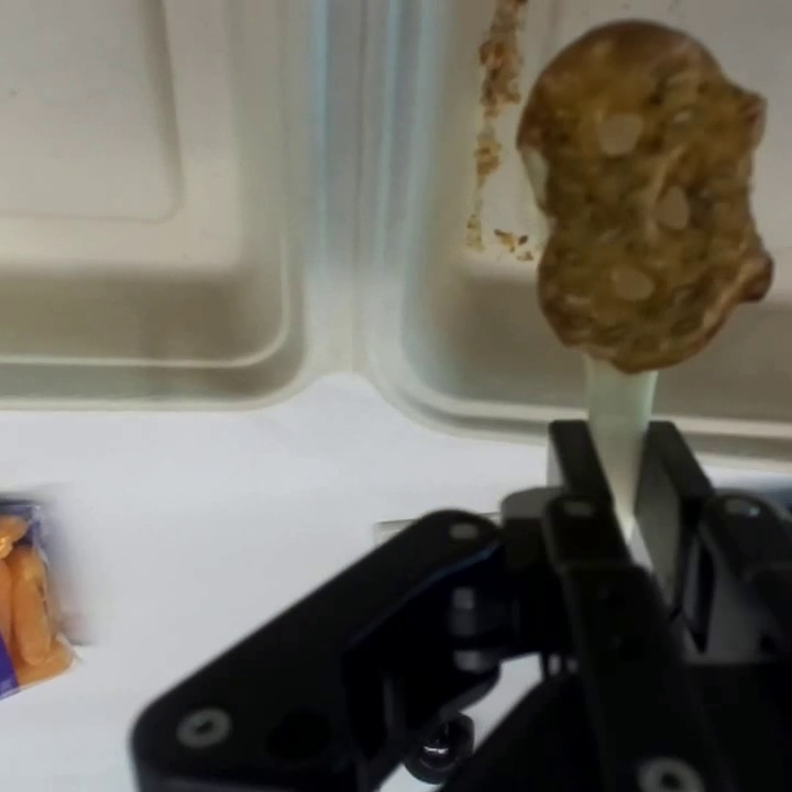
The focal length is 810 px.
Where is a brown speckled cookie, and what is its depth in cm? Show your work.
Pixel: (640, 128)
Edge pixels: (537, 201), (749, 191)
Size in pixels = sqrt((749 - 537)^2 + (201 - 191)^2) = 212 px
Actual size ≈ 3.4 cm
Distance = focal length * actual size / size in pixels = 810 * 3.4 / 212 = 13.0 cm
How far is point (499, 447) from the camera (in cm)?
27.6
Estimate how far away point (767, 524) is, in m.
0.124
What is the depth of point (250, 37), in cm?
16.5
